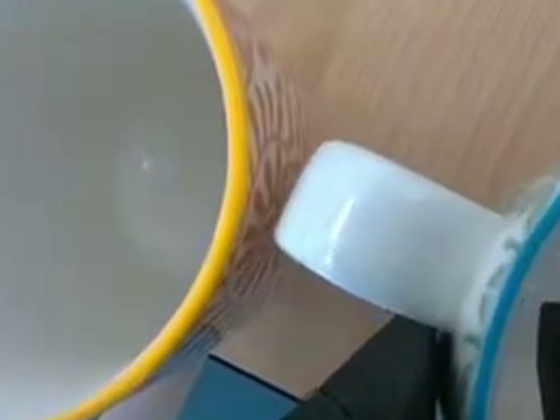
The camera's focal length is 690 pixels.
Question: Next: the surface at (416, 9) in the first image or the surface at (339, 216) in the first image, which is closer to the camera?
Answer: The surface at (339, 216) in the first image.

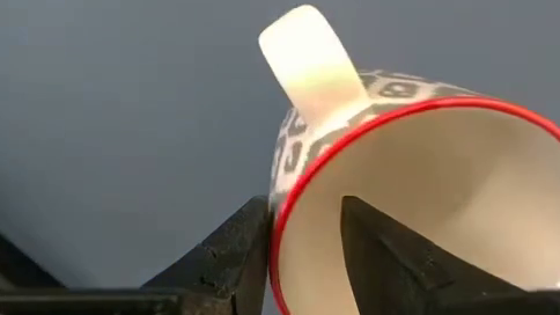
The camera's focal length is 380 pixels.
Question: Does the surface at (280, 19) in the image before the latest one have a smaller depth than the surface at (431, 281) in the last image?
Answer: Nope.

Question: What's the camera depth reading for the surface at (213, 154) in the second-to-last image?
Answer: Roughly 0.187 meters.

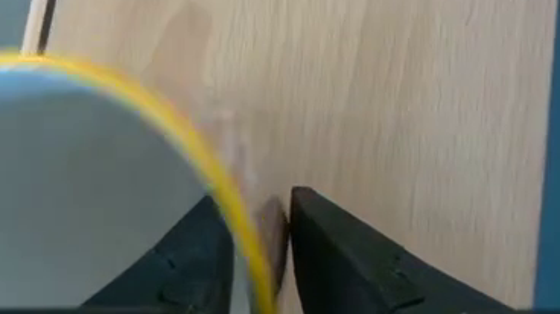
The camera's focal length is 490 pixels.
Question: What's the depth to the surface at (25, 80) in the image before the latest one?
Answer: Roughly 0.185 meters.

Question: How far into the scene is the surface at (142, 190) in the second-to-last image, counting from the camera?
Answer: Roughly 0.215 meters.

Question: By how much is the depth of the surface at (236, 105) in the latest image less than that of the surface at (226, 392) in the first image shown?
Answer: 0.053 meters.

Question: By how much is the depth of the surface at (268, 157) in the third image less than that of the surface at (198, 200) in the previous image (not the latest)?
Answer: 0.041 meters.

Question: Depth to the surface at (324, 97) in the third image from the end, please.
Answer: Roughly 0.195 meters.

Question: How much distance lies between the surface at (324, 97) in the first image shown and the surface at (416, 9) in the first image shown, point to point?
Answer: Roughly 0.035 meters.

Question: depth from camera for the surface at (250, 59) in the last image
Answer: Roughly 0.182 meters.

